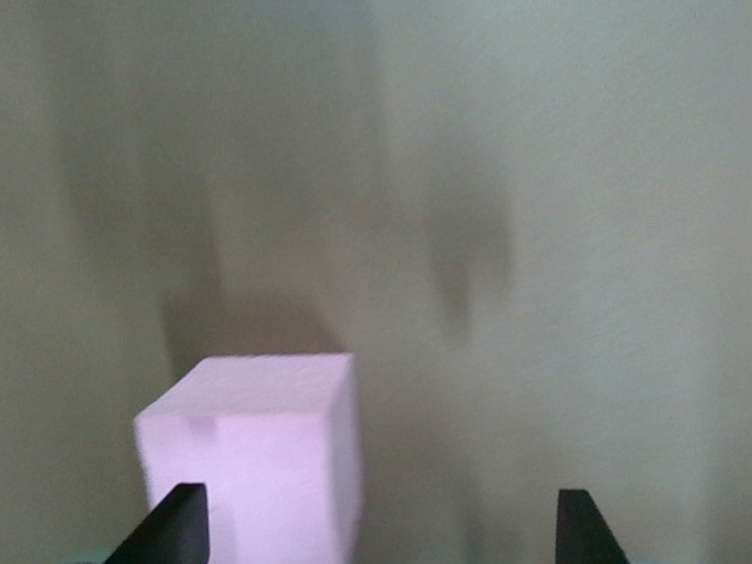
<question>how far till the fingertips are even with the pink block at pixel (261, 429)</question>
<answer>Around 1.4 centimeters forward.</answer>
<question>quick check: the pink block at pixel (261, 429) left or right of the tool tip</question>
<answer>Left.</answer>
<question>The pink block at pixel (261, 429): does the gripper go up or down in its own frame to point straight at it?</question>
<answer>It's up.</answer>
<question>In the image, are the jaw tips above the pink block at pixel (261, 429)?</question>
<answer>No.</answer>
